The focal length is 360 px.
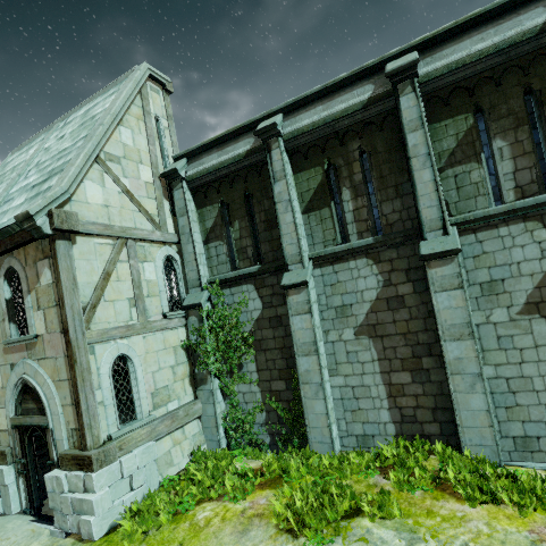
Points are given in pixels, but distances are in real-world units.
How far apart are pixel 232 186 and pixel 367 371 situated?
23.0ft

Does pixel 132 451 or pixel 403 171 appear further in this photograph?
pixel 403 171

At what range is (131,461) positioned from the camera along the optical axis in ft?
28.0

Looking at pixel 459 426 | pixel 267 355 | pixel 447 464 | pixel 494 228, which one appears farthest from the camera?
pixel 267 355

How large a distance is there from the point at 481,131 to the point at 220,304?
32.8 ft

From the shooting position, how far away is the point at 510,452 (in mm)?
8128

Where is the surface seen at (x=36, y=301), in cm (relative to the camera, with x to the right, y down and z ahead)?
(-603, 73, 900)

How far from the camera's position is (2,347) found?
32.0 ft

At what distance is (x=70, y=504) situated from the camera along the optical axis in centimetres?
775

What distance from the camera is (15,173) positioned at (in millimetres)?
13251

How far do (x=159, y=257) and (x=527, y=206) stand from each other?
388 inches

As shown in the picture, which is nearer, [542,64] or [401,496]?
[401,496]

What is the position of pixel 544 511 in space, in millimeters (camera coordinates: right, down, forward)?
(4477, 3954, 5993)

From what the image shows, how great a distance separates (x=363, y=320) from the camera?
9856 mm

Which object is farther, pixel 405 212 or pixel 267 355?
pixel 267 355

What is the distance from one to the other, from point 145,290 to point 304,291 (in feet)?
15.6

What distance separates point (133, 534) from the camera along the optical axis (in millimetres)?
7240

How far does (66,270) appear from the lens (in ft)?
28.1

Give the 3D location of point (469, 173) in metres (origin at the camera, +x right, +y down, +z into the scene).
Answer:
(4.67, -2.36, 9.01)

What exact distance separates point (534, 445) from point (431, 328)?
316 cm

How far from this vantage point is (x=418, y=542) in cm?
574

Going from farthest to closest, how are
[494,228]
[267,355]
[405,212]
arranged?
1. [267,355]
2. [405,212]
3. [494,228]

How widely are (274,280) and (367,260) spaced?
286 centimetres
